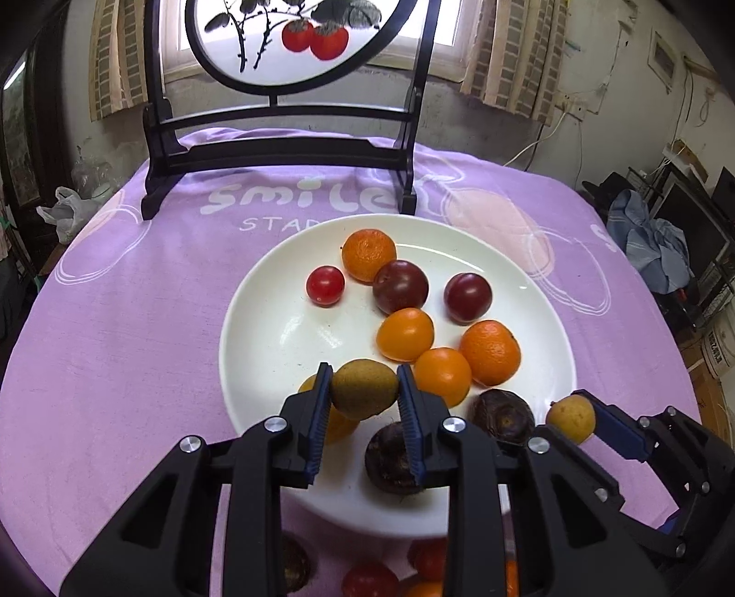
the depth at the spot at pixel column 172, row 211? 28.5 cm
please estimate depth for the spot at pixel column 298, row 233 22.8 cm
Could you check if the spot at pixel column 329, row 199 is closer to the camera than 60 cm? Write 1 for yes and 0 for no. 1
